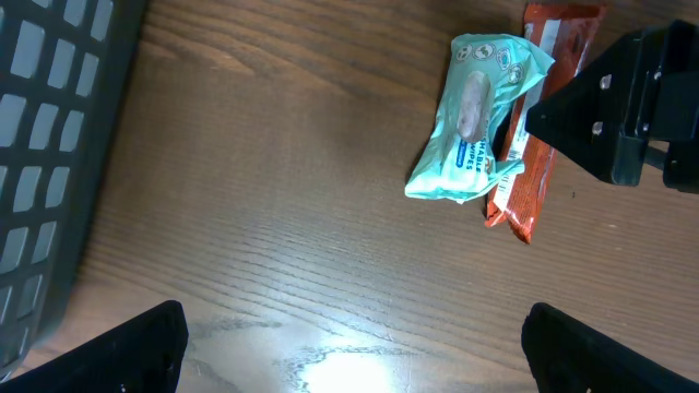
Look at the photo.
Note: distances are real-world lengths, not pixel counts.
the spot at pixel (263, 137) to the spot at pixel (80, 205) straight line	0.138 m
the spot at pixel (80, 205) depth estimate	0.250 m
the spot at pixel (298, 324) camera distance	0.275 m
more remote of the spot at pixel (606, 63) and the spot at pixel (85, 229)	the spot at pixel (85, 229)
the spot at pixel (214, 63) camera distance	0.266 m
